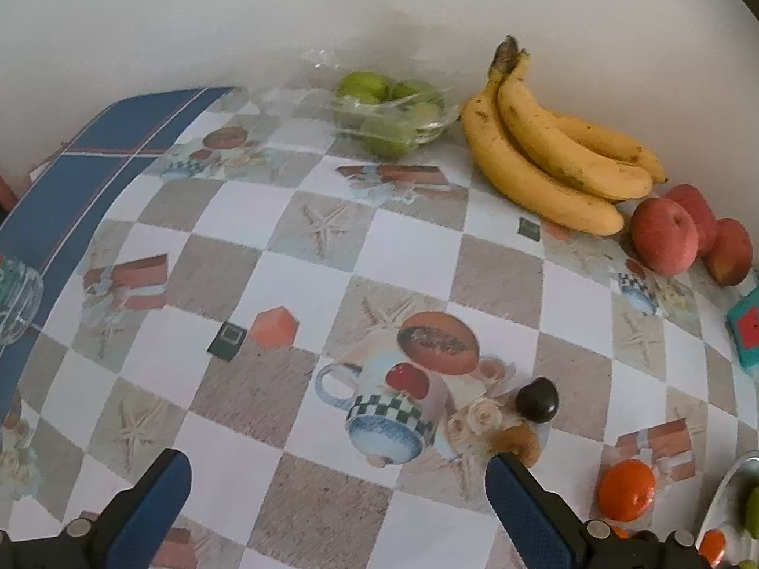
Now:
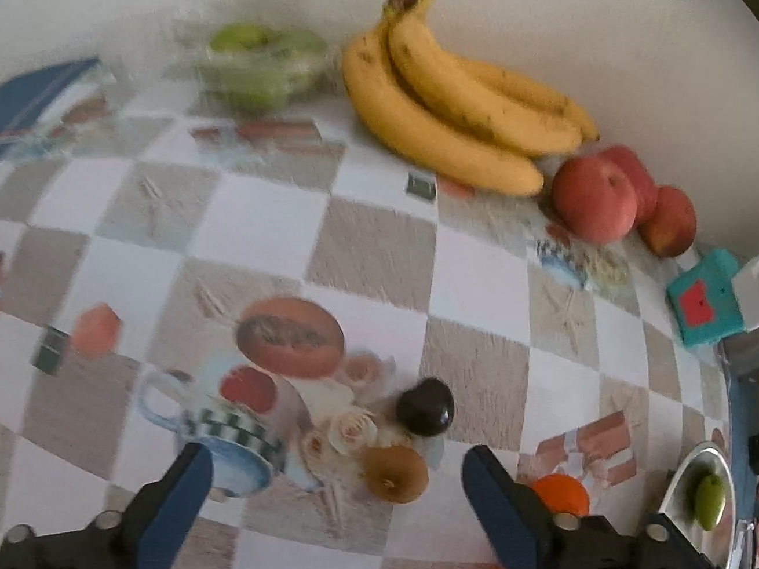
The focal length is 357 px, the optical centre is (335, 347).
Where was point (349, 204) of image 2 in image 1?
[477, 241]
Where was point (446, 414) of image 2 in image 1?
[553, 406]
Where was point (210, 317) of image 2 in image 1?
[376, 324]
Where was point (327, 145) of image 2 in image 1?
[454, 189]
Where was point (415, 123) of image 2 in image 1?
[523, 174]
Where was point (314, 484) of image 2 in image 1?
[454, 455]
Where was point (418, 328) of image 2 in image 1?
[531, 341]
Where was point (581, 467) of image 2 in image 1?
[650, 462]
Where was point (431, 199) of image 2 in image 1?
[537, 238]
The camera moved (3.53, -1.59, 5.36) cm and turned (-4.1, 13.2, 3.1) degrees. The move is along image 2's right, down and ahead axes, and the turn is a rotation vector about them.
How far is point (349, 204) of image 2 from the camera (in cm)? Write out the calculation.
In image 1: (477, 241)
Lens distortion: too large to triangulate
Depth ≈ 20.0 cm
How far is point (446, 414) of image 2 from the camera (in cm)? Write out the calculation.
In image 1: (553, 406)
Lens distortion: too large to triangulate
Depth ≈ 15.4 cm
